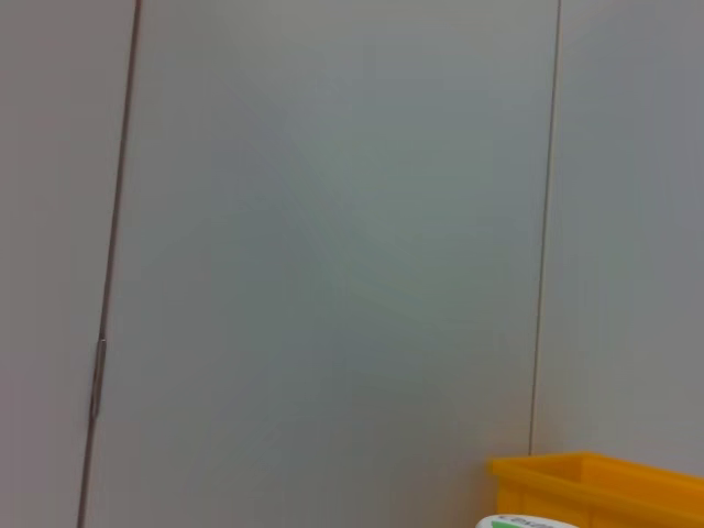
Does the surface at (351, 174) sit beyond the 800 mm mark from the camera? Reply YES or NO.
NO
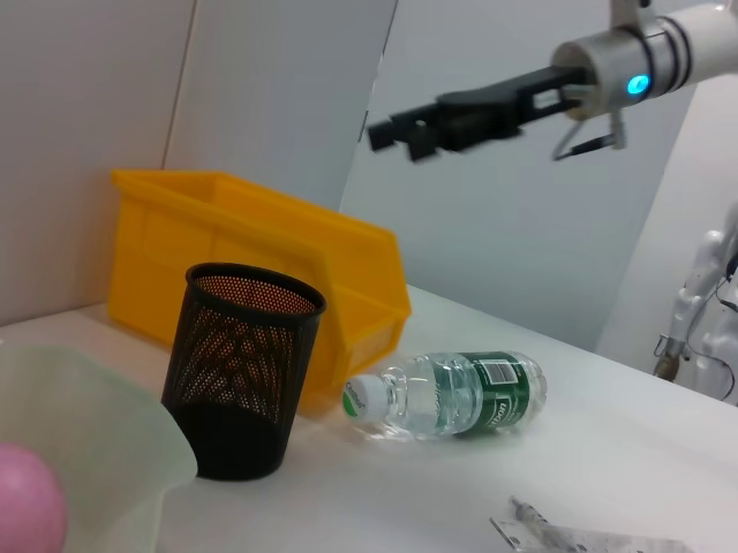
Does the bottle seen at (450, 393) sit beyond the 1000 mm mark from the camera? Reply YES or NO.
NO
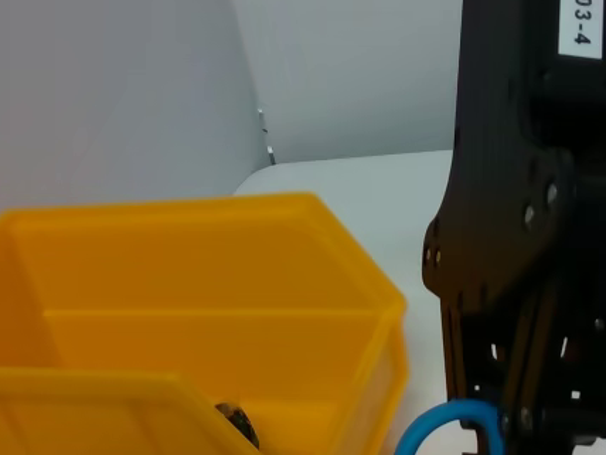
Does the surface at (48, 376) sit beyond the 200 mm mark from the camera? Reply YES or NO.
YES
